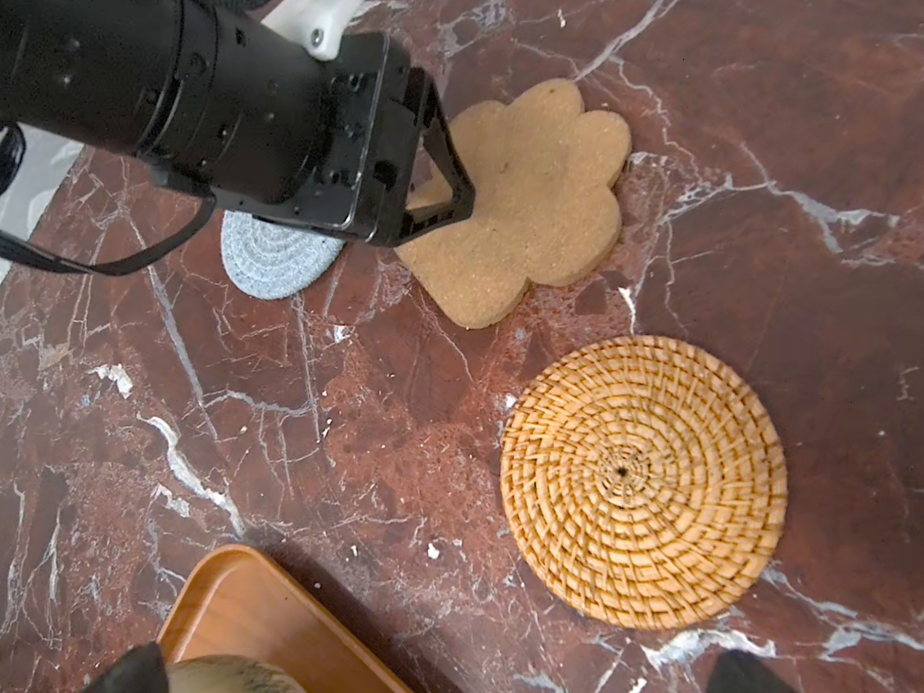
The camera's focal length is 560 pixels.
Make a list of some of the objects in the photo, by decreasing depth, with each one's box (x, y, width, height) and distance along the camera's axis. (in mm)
1. flower-shaped cork coaster: [397, 80, 234, 248]; 275 mm
2. flower-shaped cork coaster: [500, 337, 287, 292]; 217 mm

